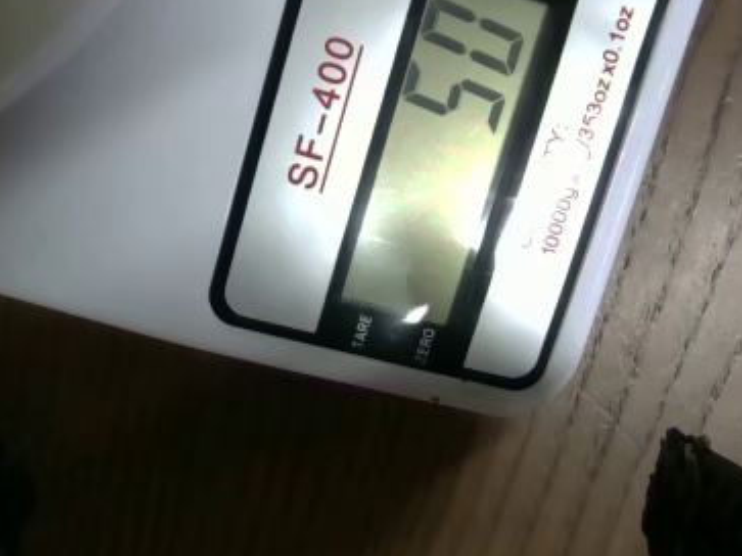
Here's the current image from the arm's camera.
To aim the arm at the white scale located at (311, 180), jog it 0.4 centimeters left and 3.7 centimeters up.
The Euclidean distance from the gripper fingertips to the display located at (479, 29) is 7.0 centimeters.
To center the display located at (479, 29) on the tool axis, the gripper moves 2.1 centimeters right and 5.8 centimeters up.
